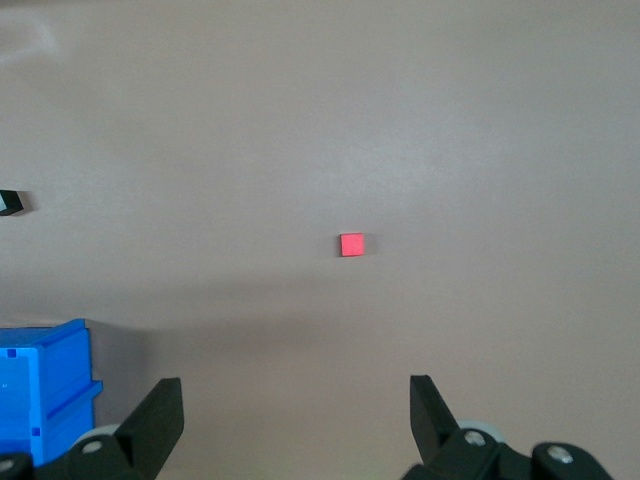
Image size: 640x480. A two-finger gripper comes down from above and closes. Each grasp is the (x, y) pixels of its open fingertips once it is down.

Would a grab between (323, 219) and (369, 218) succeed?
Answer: No

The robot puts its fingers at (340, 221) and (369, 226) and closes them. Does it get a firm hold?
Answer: No

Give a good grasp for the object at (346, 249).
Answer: [[336, 244], [368, 244]]

